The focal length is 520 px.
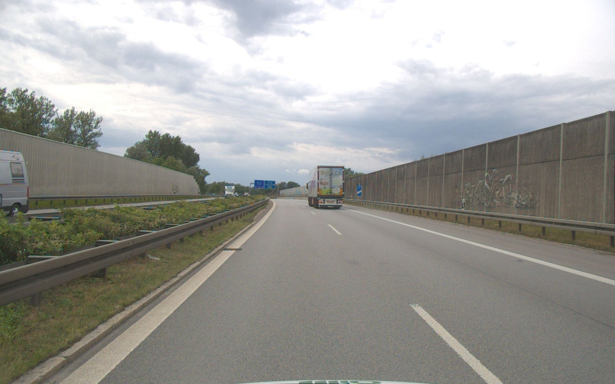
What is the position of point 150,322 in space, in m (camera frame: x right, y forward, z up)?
(-1.92, 6.12, -1.51)

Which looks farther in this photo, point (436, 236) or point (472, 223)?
point (472, 223)

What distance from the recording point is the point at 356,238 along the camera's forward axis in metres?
17.6

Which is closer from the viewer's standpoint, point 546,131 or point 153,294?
point 153,294

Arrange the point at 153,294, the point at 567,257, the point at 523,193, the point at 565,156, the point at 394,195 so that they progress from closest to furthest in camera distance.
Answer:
the point at 153,294 < the point at 567,257 < the point at 565,156 < the point at 523,193 < the point at 394,195

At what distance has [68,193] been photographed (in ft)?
131

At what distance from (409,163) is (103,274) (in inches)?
1635

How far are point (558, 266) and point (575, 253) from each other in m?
2.83

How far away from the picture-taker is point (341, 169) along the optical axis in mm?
48794

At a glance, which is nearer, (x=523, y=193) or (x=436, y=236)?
(x=436, y=236)

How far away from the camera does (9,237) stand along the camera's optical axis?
593cm

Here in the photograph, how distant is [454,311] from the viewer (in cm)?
680

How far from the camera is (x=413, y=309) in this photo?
6.89 meters

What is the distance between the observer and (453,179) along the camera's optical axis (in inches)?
1369

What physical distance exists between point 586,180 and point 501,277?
11.9 metres

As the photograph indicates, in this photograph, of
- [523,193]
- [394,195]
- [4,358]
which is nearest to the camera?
[4,358]

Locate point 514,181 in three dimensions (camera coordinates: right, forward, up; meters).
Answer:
(9.87, 25.31, 0.32)

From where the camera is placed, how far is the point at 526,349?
5153 mm

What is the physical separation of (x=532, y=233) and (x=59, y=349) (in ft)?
58.4

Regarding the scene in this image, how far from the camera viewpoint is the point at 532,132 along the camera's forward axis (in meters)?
23.6

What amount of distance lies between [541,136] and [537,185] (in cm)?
206

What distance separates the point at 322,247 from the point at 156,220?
4900mm

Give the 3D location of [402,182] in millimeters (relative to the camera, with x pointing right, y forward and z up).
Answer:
(8687, 50098, 583)
